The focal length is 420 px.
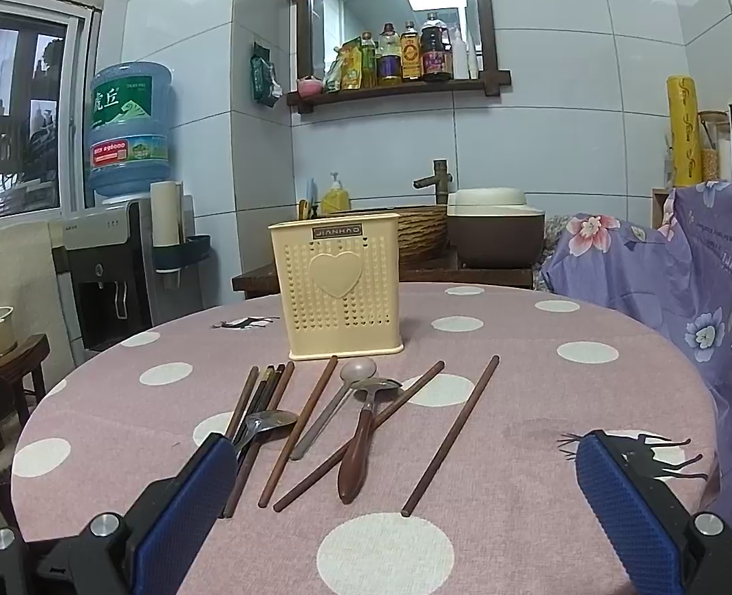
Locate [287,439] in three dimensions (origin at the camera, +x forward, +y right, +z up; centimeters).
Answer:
(31.0, -6.2, -10.8)

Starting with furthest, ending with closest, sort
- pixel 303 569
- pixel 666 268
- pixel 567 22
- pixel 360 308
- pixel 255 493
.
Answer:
1. pixel 567 22
2. pixel 666 268
3. pixel 360 308
4. pixel 255 493
5. pixel 303 569

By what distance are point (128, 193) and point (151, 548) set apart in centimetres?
122.7

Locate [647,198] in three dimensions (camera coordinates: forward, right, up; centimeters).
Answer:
(119.7, 95.7, 35.5)

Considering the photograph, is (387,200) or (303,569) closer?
(303,569)

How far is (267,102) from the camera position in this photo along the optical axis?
48.50 inches

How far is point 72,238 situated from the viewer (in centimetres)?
100.9

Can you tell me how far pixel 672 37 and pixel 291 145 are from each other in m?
1.491

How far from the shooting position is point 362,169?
145.2 cm

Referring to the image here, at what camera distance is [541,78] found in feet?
3.959

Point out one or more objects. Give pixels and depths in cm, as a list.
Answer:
- pale spoon (334, 399): 37.0 cm
- single brown chopstick (297, 431): 32.0 cm
- cream holder (338, 296): 46.7 cm
- brown handle (358, 444): 28.1 cm

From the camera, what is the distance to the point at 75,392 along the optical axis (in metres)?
0.423

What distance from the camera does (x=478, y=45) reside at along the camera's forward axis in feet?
4.026

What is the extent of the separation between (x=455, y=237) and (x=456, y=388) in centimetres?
65.8

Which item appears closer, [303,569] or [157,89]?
[303,569]

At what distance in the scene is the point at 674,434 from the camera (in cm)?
24.4

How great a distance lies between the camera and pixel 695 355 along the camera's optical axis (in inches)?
29.24

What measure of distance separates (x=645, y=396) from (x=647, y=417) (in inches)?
1.56
